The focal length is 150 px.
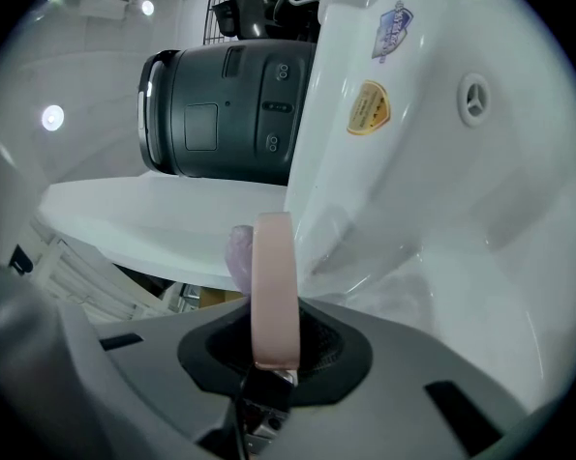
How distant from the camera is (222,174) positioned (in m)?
0.497

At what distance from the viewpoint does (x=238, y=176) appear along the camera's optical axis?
19.90 inches

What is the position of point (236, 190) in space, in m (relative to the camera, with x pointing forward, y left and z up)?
(0.423, 0.157, 0.121)

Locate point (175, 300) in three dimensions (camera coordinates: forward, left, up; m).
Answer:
(2.557, 2.475, -1.583)

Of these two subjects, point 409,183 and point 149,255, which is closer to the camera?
point 409,183

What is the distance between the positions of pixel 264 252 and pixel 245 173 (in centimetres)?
48.4

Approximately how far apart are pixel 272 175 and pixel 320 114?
40.9 cm

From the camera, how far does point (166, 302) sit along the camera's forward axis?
7.263 ft

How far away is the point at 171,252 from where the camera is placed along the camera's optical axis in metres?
0.342

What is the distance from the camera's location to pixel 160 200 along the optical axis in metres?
0.338

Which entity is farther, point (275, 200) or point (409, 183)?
point (275, 200)

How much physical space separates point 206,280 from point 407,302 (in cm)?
141.5

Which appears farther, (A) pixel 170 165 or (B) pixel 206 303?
(B) pixel 206 303

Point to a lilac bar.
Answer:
[239, 252]

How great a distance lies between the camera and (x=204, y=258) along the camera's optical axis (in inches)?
14.21

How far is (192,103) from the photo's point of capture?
1.088ft

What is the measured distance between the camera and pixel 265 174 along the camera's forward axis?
1.653 ft

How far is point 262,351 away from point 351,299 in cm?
12.7
